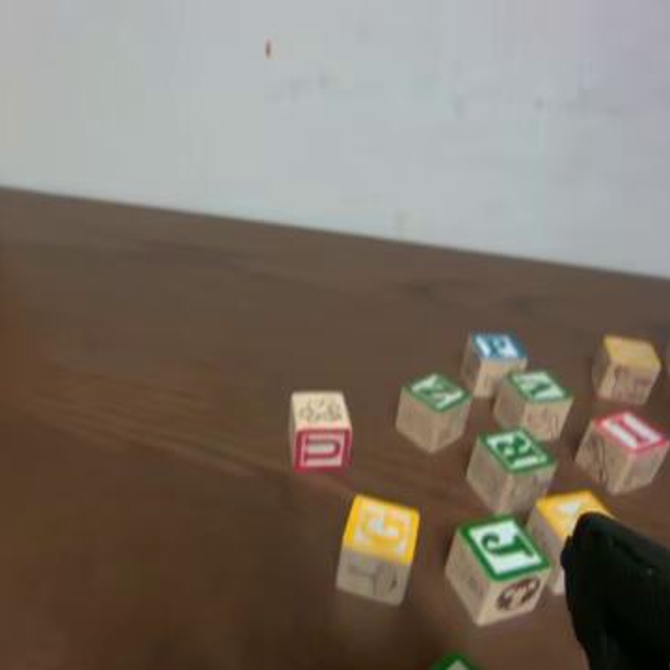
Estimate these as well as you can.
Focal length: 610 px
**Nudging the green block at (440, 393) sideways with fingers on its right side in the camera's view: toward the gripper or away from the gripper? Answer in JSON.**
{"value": "toward the gripper"}

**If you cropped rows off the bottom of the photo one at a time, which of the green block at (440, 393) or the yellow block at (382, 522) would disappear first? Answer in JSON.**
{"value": "the yellow block"}

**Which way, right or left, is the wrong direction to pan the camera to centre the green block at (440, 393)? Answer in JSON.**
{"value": "left"}

